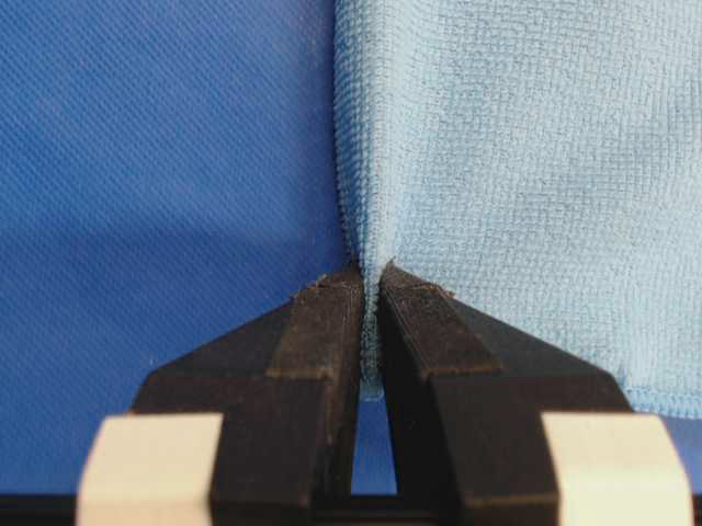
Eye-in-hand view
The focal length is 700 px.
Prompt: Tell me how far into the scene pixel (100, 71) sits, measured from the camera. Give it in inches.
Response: The depth is 5.7 in.

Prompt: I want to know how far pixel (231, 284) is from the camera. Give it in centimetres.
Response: Close to 15.1 cm.

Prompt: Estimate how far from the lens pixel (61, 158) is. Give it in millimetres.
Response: It's 145 mm away.

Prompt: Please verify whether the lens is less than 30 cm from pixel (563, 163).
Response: yes

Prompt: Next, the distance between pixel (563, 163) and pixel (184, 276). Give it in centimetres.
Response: Around 9.3 cm.

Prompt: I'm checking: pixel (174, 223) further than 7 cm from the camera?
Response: yes

